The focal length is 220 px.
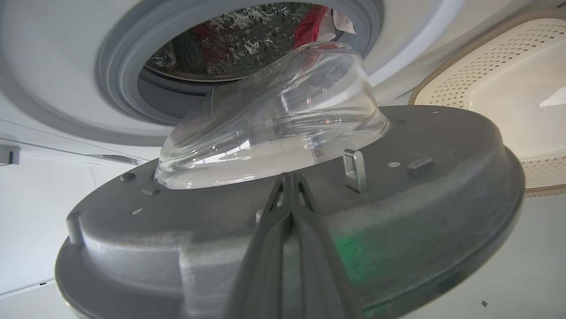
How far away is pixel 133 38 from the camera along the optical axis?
142 mm

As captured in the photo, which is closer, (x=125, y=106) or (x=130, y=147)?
(x=125, y=106)

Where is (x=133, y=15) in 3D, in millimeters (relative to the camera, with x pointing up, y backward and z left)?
(96, -125, 90)

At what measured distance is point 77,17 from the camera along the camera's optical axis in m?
0.116

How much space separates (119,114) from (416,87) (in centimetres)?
45.8

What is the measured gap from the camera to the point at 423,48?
259 mm

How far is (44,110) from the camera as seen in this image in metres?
0.194

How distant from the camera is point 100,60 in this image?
0.507ft

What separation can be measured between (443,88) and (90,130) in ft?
1.740

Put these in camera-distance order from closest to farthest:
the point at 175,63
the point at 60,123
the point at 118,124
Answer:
the point at 60,123
the point at 118,124
the point at 175,63

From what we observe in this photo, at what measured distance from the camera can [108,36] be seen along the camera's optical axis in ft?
0.442

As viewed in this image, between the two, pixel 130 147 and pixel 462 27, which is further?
pixel 130 147

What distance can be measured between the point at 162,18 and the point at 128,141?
0.814 ft

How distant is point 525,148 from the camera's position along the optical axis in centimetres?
33.6

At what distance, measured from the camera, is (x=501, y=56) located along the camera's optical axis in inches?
10.81

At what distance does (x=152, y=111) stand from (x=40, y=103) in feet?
0.365

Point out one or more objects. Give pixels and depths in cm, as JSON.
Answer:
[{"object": "clothes", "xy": [312, 22], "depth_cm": 29.5}]

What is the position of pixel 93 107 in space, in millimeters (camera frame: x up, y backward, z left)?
(72, -222, 199)
